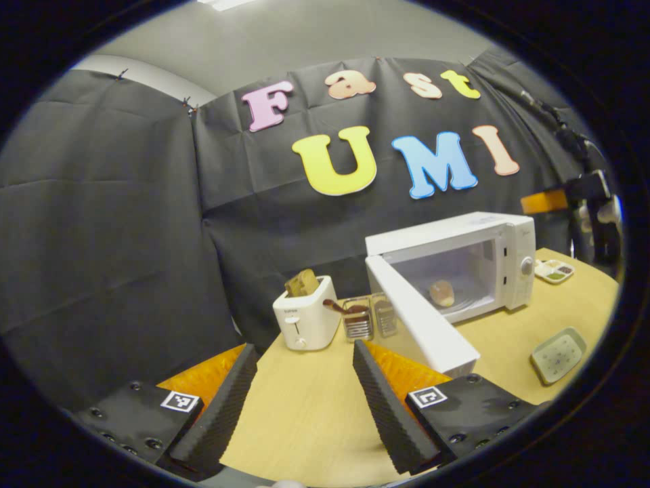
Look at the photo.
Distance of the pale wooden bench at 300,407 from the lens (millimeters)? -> Roughly 299 mm from the viewpoint.
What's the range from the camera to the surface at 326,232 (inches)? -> About 32.6 in from the camera.
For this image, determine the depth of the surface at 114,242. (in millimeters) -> 427 mm from the camera.
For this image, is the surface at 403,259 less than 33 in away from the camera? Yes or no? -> Yes.
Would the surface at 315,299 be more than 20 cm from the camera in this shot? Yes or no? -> Yes.
